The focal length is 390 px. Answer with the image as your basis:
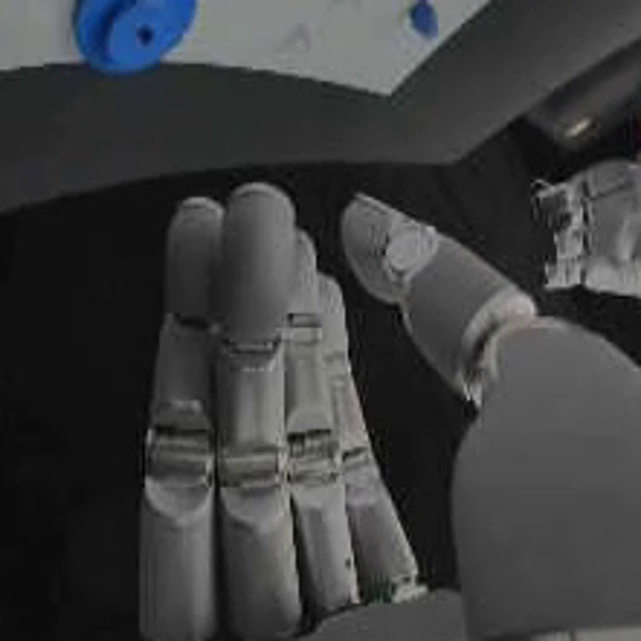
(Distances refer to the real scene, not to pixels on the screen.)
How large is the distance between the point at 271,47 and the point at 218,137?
9.8 centimetres

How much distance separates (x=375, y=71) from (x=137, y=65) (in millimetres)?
235

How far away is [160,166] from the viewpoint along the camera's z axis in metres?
0.330

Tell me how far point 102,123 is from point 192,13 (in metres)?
0.103

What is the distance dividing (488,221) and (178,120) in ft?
5.239

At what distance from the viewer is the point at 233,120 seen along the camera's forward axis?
0.328m

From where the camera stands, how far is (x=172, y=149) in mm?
319

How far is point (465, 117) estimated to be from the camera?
57.8 centimetres

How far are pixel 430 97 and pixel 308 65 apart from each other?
22.8cm

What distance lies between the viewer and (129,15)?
0.158 metres

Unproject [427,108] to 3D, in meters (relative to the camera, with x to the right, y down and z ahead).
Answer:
(0.135, -0.235, 0.495)

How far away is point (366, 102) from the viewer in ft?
1.351

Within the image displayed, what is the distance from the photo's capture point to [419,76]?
15.81 inches

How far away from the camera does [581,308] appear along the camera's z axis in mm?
2375

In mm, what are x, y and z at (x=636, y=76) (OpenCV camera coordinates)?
(1149, -813, 1074)

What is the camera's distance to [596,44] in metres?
0.463

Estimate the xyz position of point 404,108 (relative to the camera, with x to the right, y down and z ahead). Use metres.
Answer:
(0.096, -0.216, 0.463)
